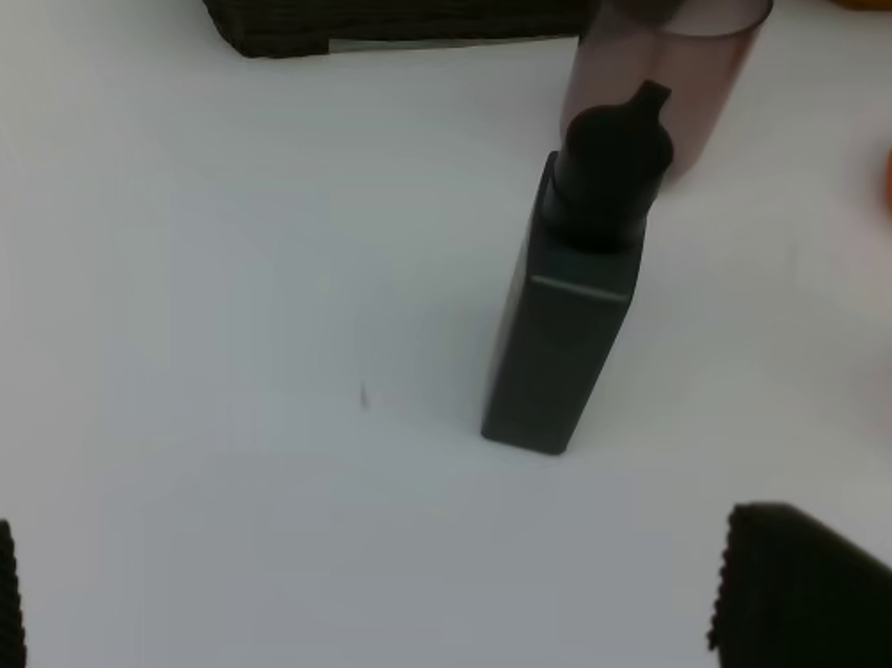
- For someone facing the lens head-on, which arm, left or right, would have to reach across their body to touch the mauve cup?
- right
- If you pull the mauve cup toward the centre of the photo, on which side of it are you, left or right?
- left
